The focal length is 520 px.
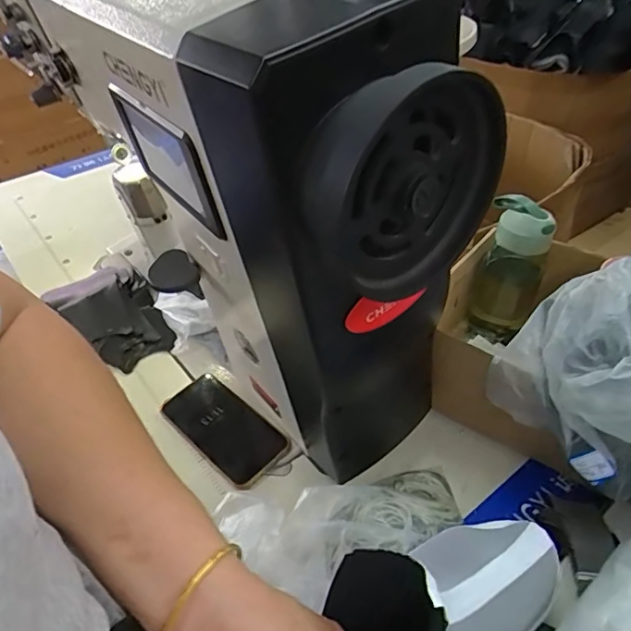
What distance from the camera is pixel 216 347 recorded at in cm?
66.5

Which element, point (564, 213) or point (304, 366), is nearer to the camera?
point (304, 366)

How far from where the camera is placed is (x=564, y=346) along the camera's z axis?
1.450ft

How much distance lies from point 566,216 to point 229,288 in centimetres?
126.2

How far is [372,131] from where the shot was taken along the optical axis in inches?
8.94

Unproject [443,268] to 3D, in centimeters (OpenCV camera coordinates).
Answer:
(7.4, -2.7, 29.8)

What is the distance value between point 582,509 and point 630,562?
0.399 ft

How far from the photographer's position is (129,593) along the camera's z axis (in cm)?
26.7

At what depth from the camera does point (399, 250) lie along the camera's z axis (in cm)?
28.0

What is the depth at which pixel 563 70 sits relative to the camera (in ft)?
6.663

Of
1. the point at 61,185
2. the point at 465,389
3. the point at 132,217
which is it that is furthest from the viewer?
the point at 61,185

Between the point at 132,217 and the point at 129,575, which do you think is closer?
the point at 129,575

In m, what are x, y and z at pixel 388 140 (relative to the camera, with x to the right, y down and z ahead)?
(0.032, -0.078, 0.230)

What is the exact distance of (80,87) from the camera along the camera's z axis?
49.7 centimetres

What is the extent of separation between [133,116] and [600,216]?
272.8cm

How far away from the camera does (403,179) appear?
0.249 meters

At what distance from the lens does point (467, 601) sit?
1.121ft

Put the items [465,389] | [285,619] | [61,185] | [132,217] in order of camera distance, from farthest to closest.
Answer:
[61,185] > [132,217] > [465,389] > [285,619]

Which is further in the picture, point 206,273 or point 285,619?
point 206,273

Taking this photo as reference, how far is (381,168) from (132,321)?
56.5 cm

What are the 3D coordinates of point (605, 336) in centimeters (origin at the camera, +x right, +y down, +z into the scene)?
(23.5, 1.7, 41.8)

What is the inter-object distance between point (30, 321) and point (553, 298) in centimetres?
44.5

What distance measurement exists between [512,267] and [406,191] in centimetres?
45.3
